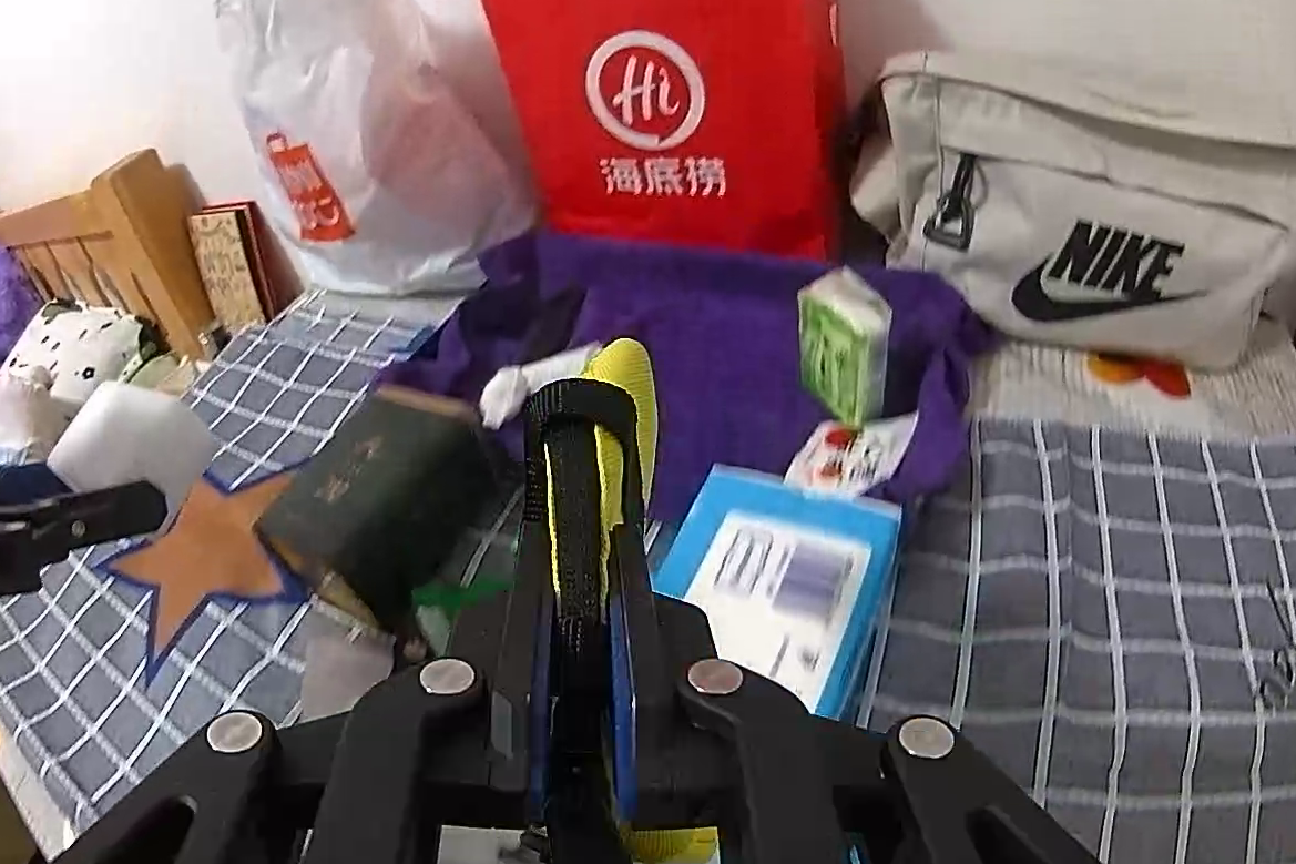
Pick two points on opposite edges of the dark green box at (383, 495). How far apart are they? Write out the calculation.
Real size ≈ 9.4 cm
Edges: (316, 452), (458, 543)
Size in the image = √((458 - 316)² + (543 - 452)²) = 169 px
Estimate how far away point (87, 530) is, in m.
0.175
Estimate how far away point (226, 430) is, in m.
0.505
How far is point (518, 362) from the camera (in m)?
0.472
